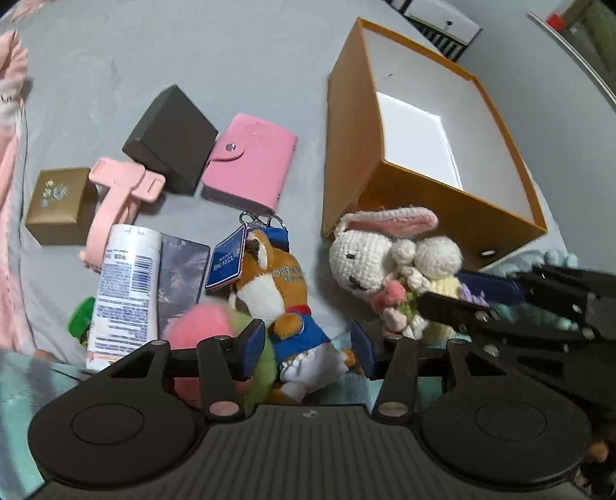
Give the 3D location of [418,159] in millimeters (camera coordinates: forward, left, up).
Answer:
(397, -163, 151)

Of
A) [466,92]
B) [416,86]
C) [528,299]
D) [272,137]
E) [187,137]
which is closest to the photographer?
[528,299]

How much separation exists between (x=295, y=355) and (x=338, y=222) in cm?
11.7

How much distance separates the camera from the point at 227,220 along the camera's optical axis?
0.28 m

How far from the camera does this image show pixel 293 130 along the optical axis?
1.154 ft

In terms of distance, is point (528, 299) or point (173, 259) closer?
point (528, 299)

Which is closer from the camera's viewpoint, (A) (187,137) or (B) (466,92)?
(A) (187,137)

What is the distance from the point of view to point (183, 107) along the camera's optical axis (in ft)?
0.80

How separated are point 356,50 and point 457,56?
1.45 m

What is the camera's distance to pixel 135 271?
183mm

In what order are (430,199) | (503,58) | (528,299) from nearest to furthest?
1. (528,299)
2. (430,199)
3. (503,58)

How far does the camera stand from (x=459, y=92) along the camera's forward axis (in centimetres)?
37.0

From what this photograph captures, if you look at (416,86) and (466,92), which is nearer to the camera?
(466,92)

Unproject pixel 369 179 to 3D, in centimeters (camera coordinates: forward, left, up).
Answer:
(19.4, -4.1, 5.6)

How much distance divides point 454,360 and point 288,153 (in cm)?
28.0

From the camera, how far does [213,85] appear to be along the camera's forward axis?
1.133ft

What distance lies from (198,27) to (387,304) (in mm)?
599

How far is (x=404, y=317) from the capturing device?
0.569ft

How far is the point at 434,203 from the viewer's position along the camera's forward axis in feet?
0.68

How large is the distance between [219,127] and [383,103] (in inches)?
10.94

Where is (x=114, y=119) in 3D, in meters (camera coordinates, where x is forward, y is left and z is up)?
(0.280, 0.259, 0.183)

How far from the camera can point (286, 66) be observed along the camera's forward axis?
1.340 feet

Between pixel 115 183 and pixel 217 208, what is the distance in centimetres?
11.1
